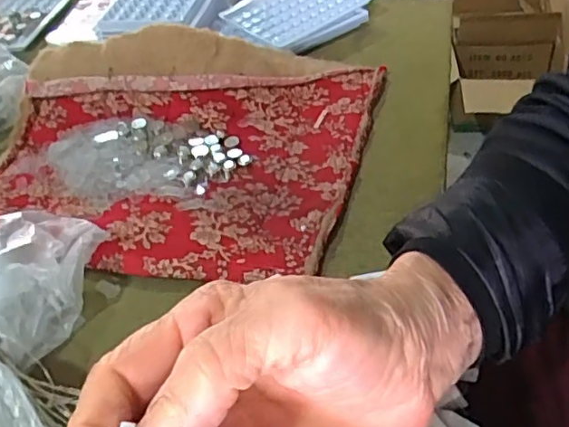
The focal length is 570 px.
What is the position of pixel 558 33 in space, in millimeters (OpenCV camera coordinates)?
(761, -499, 1518)

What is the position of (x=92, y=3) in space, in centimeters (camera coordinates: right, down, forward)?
(-21.1, -23.3, 62.7)

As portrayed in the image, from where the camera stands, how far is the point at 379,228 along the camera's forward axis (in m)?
0.366

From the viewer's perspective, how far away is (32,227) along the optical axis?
32.7 cm

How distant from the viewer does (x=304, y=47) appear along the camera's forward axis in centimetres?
51.8

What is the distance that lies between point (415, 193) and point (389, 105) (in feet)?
0.337

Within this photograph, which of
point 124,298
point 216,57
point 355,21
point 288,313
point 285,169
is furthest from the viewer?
point 355,21

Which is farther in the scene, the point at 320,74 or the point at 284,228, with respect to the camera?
the point at 320,74

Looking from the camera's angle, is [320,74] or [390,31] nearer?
[320,74]

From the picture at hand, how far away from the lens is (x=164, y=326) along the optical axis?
0.195 metres

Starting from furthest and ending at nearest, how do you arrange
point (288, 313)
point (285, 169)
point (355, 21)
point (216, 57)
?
point (355, 21) > point (216, 57) > point (285, 169) > point (288, 313)

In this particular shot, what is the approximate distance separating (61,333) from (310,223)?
156mm

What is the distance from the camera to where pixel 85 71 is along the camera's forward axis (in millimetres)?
465

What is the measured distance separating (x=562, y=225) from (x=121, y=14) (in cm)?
42.8

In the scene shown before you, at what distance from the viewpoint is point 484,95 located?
134.8cm

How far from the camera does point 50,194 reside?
1.370ft

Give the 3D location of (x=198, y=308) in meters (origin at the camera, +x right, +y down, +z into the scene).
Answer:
(-0.029, 0.032, 0.200)

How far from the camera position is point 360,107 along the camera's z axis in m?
0.441

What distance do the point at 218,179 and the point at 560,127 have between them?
224 mm

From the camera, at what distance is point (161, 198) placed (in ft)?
1.303

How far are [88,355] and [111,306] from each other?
31 mm

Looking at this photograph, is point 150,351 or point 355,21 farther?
point 355,21

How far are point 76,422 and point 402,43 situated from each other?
450 mm
